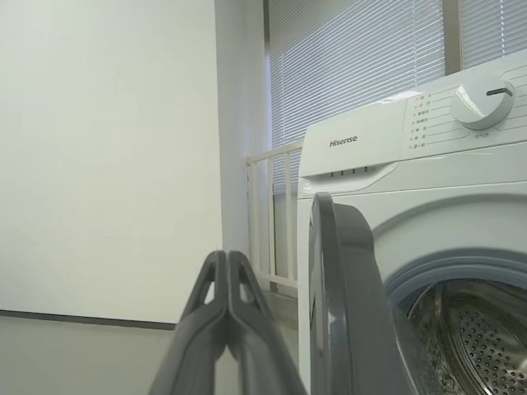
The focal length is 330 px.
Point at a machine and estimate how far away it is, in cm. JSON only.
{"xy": [487, 165], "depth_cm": 32.4}
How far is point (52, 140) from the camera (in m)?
1.92
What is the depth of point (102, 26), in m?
1.73
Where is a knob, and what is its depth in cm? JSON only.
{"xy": [484, 96], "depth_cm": 31.6}
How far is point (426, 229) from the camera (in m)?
0.40
